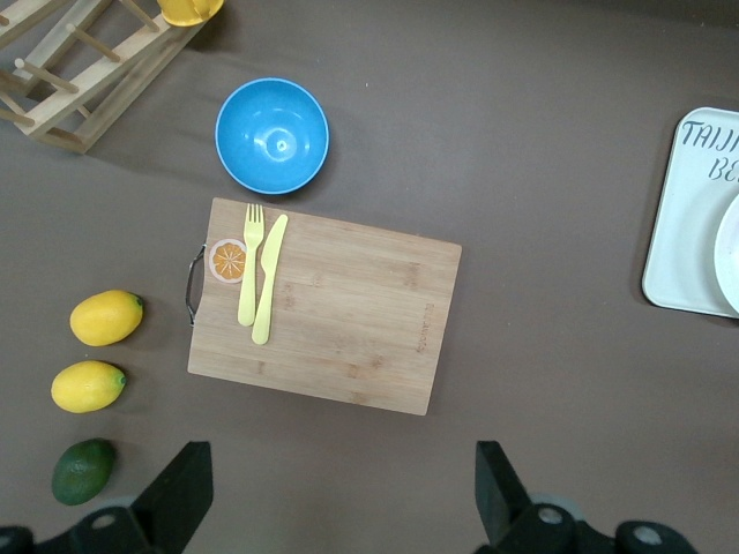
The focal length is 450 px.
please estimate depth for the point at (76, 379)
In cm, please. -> 56.1 cm
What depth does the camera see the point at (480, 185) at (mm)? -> 592 mm
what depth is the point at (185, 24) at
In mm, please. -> 507 mm
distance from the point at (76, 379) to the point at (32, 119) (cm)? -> 31.0 cm
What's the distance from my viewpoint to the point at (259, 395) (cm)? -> 61.8 cm
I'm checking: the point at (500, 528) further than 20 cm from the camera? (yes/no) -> No
